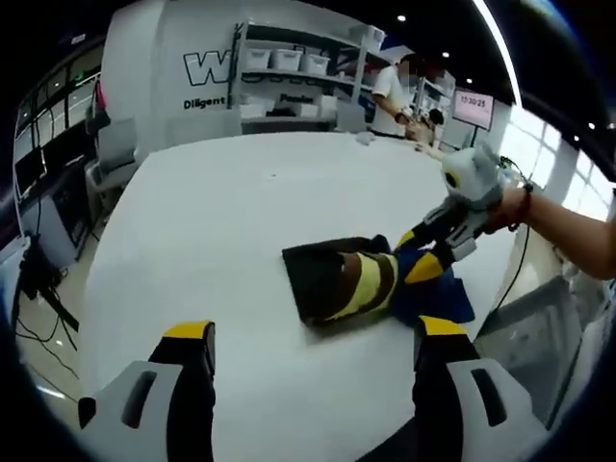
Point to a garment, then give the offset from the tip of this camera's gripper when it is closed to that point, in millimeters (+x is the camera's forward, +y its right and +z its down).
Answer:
(371, 279), offset (84, 65, 2)

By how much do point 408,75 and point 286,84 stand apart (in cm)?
175.9

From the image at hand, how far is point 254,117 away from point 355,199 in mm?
1865

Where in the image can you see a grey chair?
(111,154)

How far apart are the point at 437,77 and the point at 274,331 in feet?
17.96

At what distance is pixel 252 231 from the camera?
1.167ft

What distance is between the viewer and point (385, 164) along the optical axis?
80.2 centimetres

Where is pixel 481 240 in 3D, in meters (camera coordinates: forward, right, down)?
(0.433, 0.481, 0.027)

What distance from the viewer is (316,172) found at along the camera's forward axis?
605mm

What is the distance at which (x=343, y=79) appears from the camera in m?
2.01

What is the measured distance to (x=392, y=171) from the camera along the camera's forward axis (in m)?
0.73

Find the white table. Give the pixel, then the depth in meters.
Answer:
[221, 202], 0.417 meters

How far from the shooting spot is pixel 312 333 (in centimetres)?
22.1

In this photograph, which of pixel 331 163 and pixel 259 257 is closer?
pixel 259 257

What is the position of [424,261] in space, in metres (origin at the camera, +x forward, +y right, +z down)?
(0.214, 0.133, 0.036)

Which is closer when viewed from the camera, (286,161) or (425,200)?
(425,200)

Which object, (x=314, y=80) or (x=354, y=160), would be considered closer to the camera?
(x=354, y=160)

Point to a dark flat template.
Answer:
[310,281]

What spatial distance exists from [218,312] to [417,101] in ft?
13.49

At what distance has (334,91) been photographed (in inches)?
103.74

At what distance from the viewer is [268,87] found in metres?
2.19
